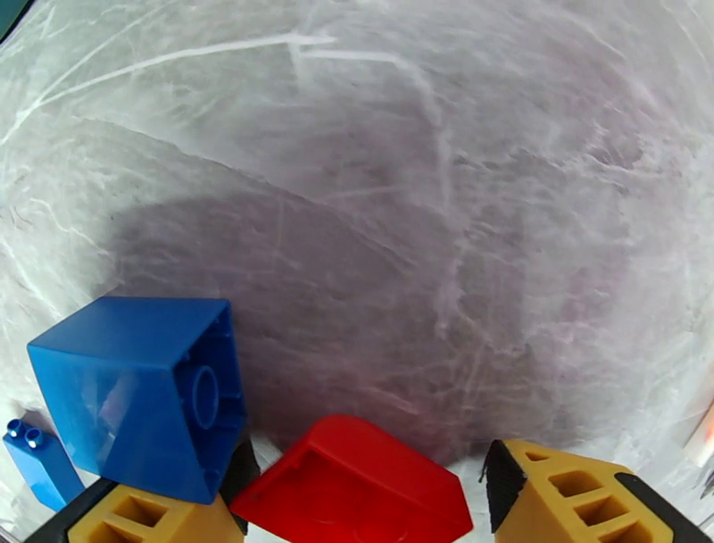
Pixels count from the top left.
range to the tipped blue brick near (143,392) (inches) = 1.9
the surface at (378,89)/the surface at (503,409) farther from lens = surface at (503,409)
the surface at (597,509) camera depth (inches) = 2.2
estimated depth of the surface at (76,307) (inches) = 3.1
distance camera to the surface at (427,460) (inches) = 3.3
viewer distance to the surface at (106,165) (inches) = 2.7
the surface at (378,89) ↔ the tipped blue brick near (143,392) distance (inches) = 2.7
